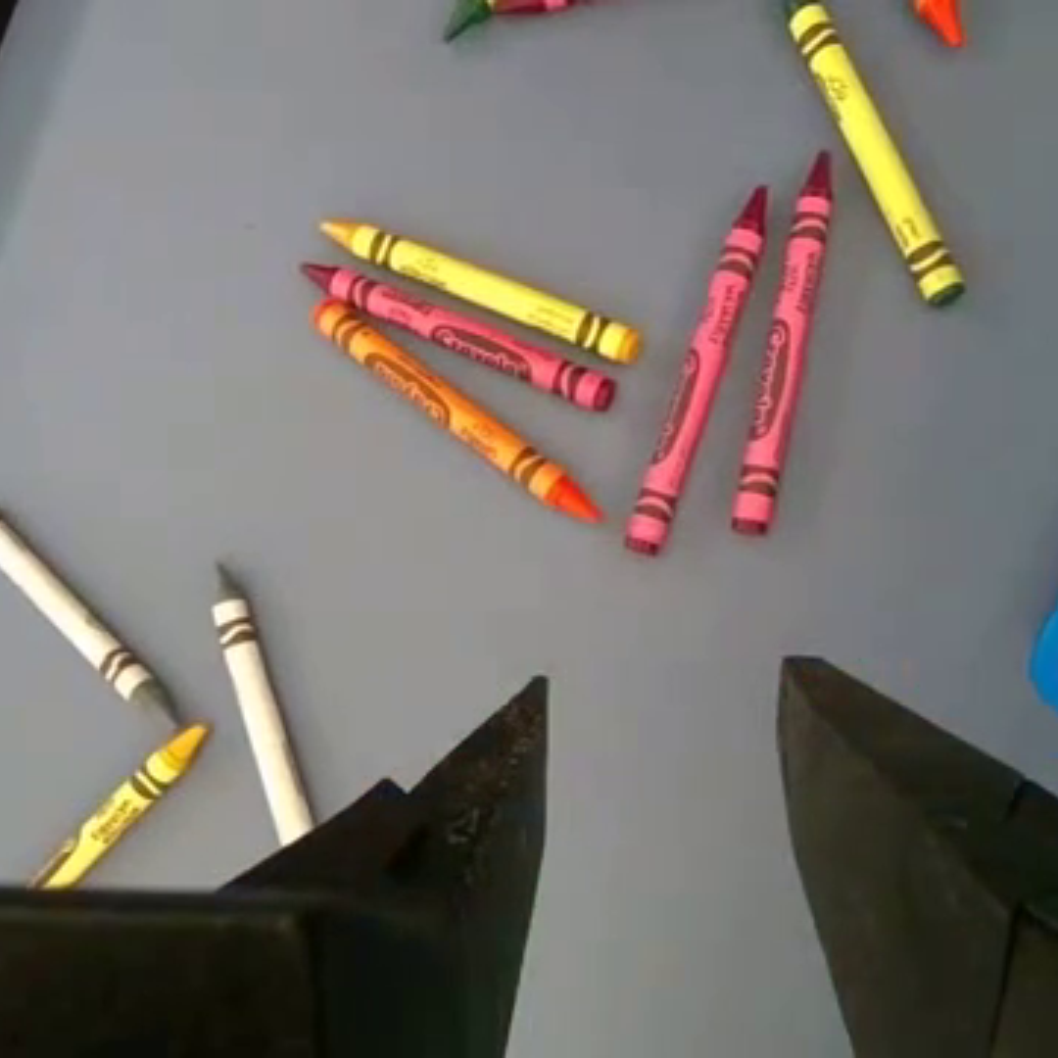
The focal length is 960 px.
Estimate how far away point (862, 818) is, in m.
0.08
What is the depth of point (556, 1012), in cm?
22.1
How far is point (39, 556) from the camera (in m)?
0.27
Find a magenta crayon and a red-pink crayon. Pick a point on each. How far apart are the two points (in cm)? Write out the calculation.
Magenta crayon: pixel (456, 333), depth ≈ 23.6 cm
Red-pink crayon: pixel (703, 365), depth ≈ 22.1 cm
Gap across the image ≈ 6.0 cm
Depth gap = 23.6 - 22.1 = 1.5 cm
Straight-line distance = sqrt(gap across the image^2 + depth gap^2) = sqrt(6.0^2 + 1.5^2) = 6.2 cm
